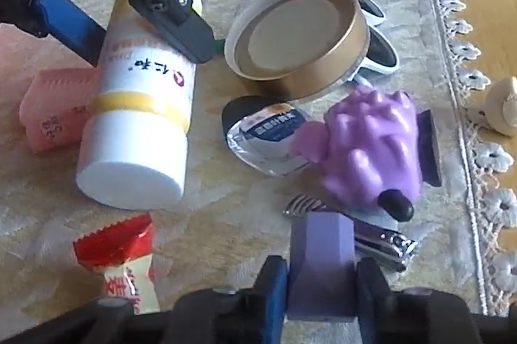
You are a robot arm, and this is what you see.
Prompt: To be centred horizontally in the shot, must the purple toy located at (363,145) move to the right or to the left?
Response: Left

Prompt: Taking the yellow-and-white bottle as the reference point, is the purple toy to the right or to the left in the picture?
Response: Right

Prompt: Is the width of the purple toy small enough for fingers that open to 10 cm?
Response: Yes

